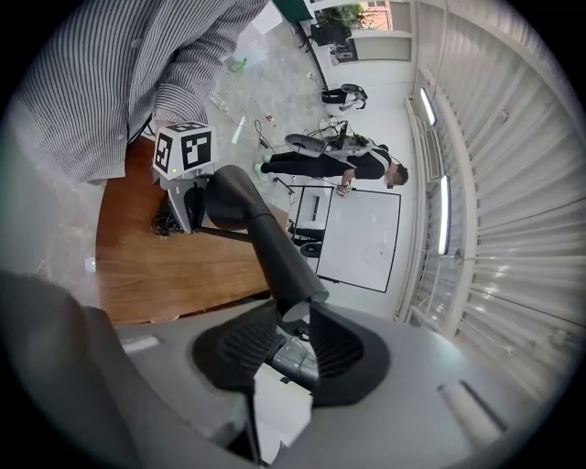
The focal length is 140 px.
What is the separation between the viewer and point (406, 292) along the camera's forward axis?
6.957 feet

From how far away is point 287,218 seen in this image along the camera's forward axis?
1031 millimetres

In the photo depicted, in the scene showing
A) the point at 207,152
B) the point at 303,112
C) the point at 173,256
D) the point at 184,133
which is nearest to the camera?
the point at 184,133

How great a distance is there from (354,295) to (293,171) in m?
2.748

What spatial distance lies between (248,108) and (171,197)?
183.0 centimetres

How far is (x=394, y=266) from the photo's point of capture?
2.478m

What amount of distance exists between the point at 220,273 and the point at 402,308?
3.107 metres

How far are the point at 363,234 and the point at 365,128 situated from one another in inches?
128.13

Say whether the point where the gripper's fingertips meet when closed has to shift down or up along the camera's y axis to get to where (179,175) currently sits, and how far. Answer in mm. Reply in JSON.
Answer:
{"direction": "up", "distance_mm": 132}

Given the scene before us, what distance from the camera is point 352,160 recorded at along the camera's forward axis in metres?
1.102

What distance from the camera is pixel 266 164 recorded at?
1582 millimetres

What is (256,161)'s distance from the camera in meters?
1.588

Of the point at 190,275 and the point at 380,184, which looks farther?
the point at 380,184

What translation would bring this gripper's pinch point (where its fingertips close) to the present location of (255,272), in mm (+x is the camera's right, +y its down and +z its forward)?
(-230, 184, 705)

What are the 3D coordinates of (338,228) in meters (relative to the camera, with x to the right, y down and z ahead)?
(0.523, -0.062, 1.632)

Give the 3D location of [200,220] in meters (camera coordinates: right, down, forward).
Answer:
(-0.186, -0.026, 0.241)

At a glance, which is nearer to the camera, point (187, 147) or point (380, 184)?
point (187, 147)

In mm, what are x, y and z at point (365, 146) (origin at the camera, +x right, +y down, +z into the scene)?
(614, -759, 1012)

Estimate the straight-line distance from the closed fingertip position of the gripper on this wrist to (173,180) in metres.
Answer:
0.235

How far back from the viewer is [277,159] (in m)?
1.528

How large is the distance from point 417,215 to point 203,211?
3.337 metres

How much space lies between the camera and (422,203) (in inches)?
82.75

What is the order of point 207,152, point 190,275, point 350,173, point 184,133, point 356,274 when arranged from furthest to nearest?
point 356,274 > point 350,173 > point 190,275 > point 207,152 > point 184,133

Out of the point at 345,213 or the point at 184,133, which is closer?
the point at 184,133

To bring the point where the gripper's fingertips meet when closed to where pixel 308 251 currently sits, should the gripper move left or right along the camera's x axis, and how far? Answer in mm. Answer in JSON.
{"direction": "right", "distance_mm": 216}

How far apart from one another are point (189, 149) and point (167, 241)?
387mm

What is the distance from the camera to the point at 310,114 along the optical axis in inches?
98.76
